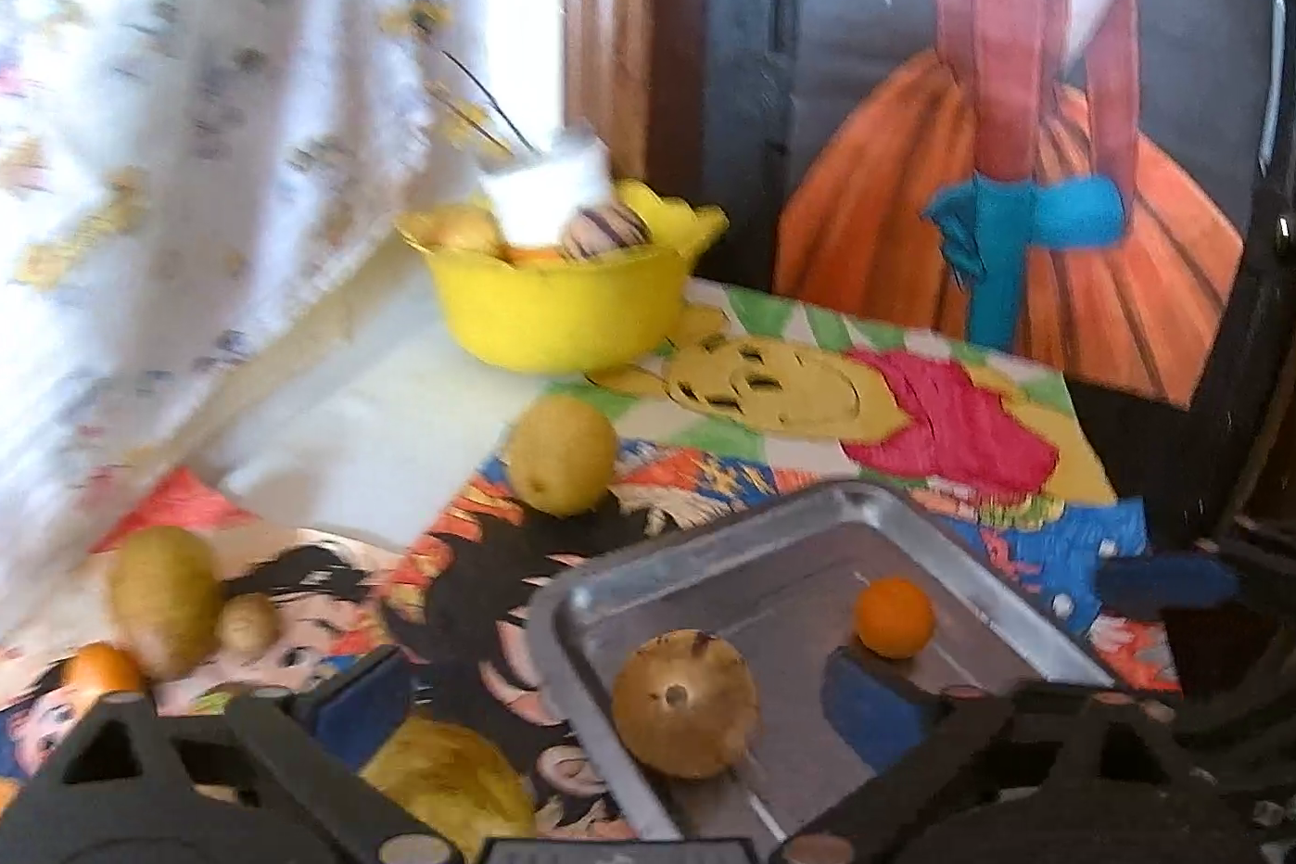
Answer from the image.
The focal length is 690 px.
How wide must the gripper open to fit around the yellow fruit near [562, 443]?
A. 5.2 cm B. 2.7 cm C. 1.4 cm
A.
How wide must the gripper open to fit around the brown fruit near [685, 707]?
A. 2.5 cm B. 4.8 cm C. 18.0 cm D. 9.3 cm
B.
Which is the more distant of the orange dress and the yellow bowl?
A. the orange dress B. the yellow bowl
A.
